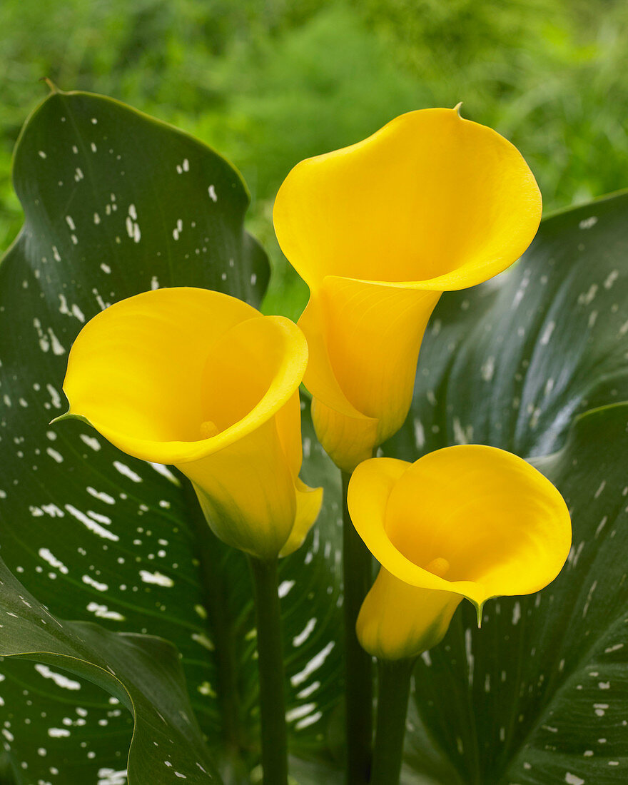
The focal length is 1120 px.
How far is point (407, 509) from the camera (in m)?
0.318
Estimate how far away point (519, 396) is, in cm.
44.2
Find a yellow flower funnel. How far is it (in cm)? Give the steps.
Location: (395, 257)
Endpoints: (317, 432), (458, 115)
Size in the image = sqrt((458 - 317)**2 + (432 - 115)**2) = 347 px
Actual size ~ 9.8 cm
Depth = focal length * actual size / size in the image = 1120 * 9.8 / 347 = 31.6 cm
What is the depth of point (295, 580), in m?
0.431
